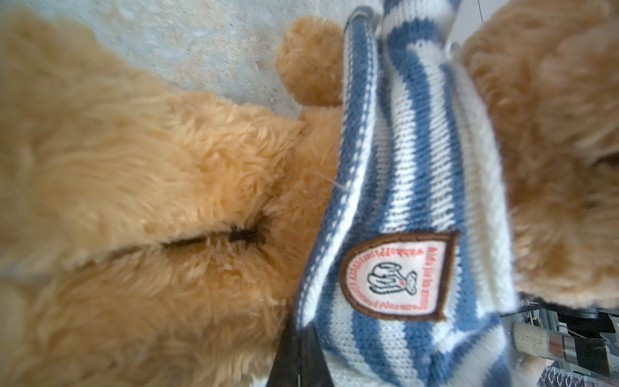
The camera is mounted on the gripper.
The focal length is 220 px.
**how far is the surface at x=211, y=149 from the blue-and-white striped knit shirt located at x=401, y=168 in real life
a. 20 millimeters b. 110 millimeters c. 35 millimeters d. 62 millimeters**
d.

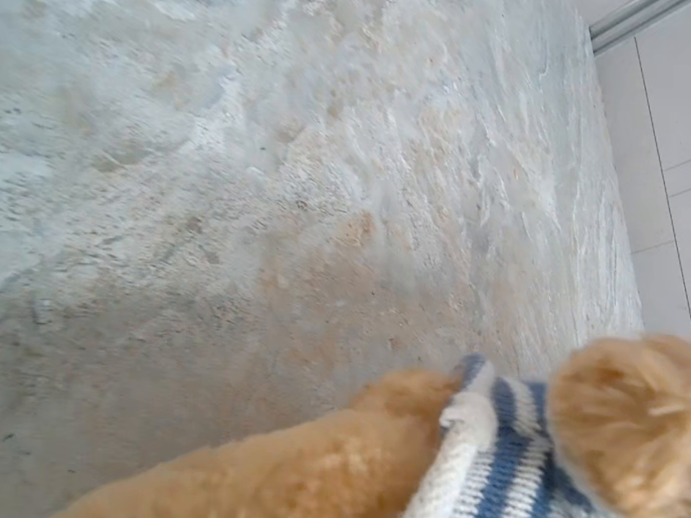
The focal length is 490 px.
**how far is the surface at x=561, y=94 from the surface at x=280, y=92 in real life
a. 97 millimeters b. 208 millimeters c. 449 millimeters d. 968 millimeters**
c.

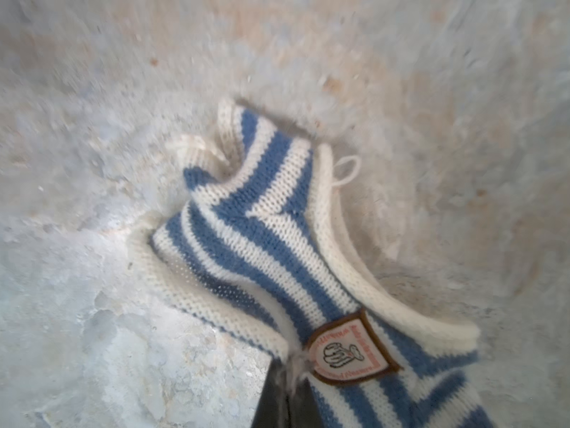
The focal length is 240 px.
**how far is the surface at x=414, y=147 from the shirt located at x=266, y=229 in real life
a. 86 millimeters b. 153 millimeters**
a.

